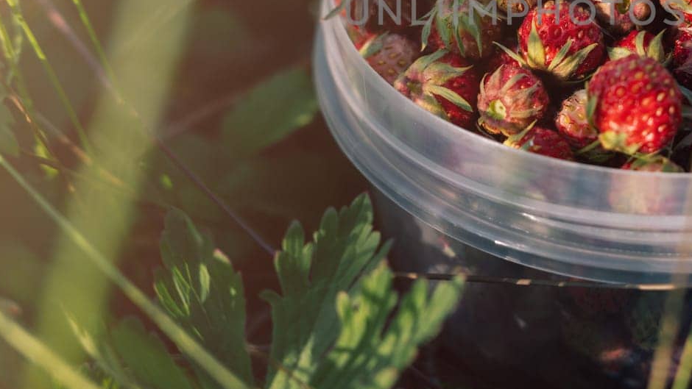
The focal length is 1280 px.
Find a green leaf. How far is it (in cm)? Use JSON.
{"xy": [203, 293], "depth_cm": 20.8}
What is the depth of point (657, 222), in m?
0.197
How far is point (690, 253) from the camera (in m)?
0.198
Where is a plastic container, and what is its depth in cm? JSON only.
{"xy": [662, 209], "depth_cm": 19.5}
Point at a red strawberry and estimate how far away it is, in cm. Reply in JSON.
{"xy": [635, 105], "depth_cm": 19.2}
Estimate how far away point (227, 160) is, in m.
0.258
